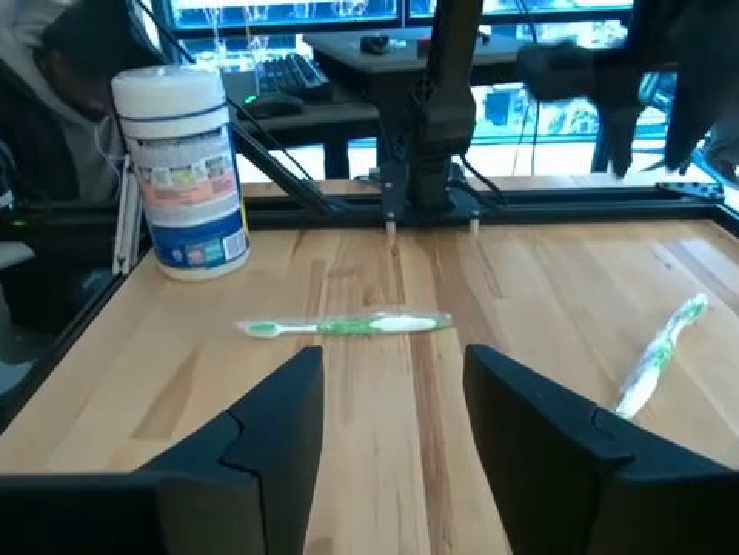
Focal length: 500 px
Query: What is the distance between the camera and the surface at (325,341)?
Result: roughly 45.5 centimeters
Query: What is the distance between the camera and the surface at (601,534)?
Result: roughly 5.9 centimeters
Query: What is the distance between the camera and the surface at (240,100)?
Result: roughly 94.0 centimeters
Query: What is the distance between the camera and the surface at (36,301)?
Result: roughly 109.5 centimeters
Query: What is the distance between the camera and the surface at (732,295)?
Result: roughly 50.4 centimeters
